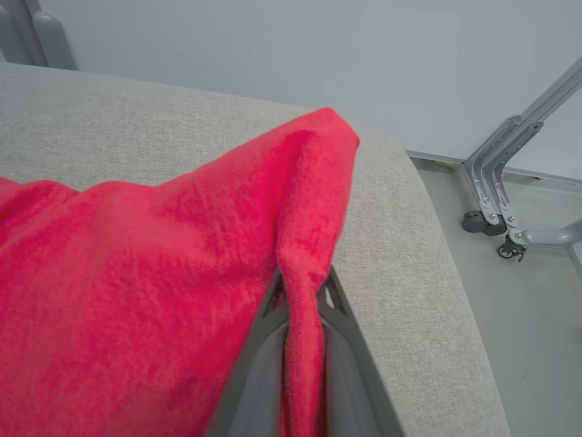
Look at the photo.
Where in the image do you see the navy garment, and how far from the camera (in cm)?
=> I can't see the navy garment here.
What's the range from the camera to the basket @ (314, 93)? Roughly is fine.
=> I don't see the basket anywhere in the frame.
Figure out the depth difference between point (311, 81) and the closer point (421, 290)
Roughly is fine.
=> 37 centimeters
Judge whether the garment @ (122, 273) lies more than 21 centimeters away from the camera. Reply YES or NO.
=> NO
